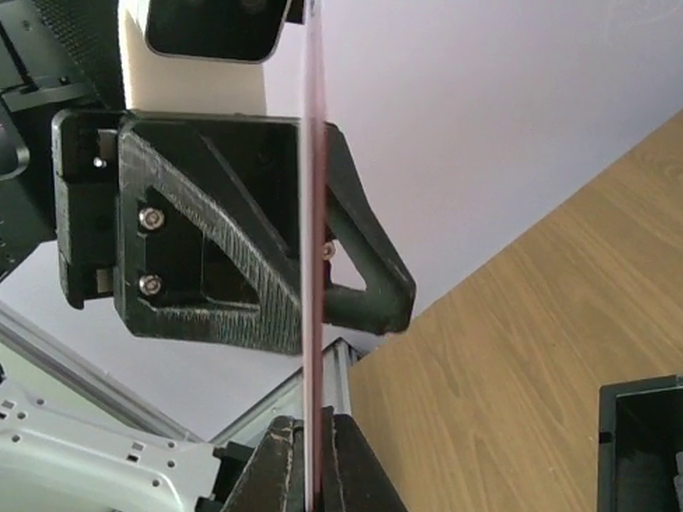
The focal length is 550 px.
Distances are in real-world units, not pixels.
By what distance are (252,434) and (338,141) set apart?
657mm

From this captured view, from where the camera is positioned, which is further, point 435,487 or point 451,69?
point 451,69

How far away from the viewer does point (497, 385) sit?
1.656 feet

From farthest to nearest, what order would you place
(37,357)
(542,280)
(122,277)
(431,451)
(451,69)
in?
(37,357), (451,69), (542,280), (431,451), (122,277)

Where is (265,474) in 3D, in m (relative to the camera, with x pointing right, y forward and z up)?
(-0.010, 0.070, -0.028)

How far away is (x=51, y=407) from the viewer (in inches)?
16.39

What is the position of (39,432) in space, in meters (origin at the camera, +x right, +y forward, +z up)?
(-0.227, 0.398, -0.134)

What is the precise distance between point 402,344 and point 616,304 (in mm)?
252

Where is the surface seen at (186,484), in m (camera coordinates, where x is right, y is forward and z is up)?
(-0.119, 0.413, -0.176)

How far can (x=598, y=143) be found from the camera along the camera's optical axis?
0.639 m

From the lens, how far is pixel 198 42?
15.8cm

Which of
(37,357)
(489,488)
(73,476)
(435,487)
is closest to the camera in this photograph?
(73,476)

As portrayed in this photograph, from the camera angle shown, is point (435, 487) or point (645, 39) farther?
point (645, 39)

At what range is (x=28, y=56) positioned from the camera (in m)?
0.215

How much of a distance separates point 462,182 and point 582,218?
141 mm

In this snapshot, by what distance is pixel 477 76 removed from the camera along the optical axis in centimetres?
59.9

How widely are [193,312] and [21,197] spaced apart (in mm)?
143

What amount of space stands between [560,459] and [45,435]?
38.5 centimetres

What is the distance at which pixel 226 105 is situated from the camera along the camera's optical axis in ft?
0.616

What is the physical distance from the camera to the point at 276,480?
0.069m

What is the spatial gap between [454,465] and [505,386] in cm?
8.3

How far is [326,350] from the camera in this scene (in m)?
0.769

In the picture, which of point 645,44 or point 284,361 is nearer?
point 645,44
